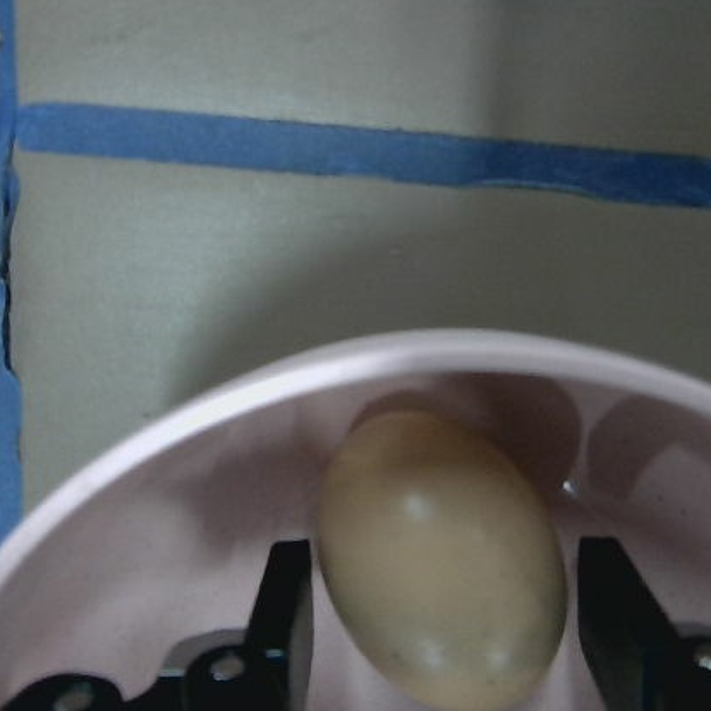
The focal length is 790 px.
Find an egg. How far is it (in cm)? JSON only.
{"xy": [438, 548], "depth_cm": 13.6}
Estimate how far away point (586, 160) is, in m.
0.156
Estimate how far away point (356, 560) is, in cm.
14.0
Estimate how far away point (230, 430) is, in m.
0.150
